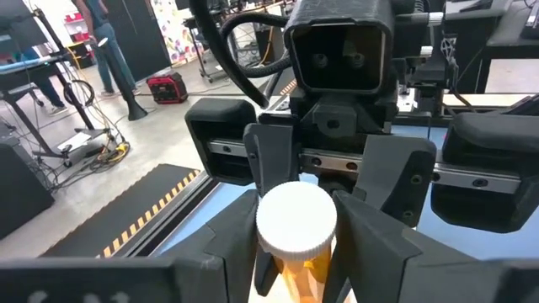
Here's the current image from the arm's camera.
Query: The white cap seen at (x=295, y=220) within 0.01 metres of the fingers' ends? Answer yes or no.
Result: No
